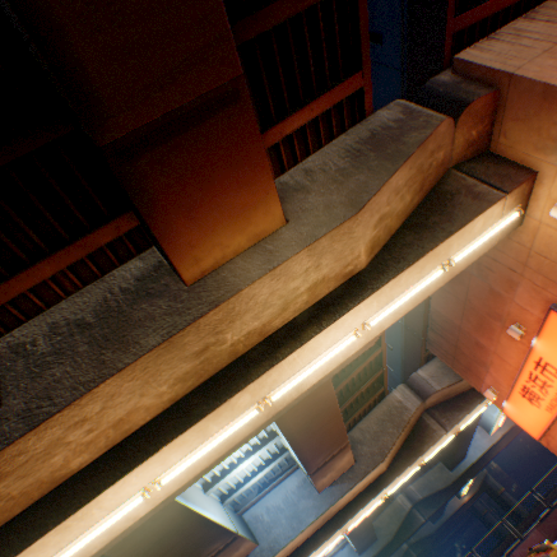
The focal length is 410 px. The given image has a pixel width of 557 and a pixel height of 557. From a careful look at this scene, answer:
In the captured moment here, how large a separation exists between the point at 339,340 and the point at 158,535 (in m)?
8.33

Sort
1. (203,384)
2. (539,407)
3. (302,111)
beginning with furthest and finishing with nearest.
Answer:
(539,407)
(302,111)
(203,384)

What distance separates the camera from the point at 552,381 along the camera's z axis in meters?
11.7

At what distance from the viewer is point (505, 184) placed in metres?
8.97

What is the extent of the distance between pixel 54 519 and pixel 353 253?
6759mm

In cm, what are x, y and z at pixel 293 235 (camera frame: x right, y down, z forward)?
(30, -72, 730)

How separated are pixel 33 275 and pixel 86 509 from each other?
3.85 m

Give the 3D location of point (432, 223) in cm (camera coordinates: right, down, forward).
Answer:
(332, -113, 869)

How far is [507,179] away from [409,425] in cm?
1331

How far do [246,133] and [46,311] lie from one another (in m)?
4.68

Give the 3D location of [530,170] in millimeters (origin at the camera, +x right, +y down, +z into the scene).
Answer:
(5679, -2387, 9076)

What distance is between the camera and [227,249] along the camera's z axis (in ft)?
23.6

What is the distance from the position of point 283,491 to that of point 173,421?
1275 centimetres

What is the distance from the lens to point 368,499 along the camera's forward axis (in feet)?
57.5

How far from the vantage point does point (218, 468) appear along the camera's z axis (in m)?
14.3

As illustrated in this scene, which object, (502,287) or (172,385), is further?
(502,287)

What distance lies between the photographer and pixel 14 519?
6.50 metres

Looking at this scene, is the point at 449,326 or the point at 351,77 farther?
the point at 449,326

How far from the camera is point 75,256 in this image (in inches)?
281

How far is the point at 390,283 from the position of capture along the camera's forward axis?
799 centimetres

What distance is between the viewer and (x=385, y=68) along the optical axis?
37.5ft

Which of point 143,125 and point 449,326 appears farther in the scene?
point 449,326

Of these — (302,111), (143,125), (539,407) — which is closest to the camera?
(143,125)
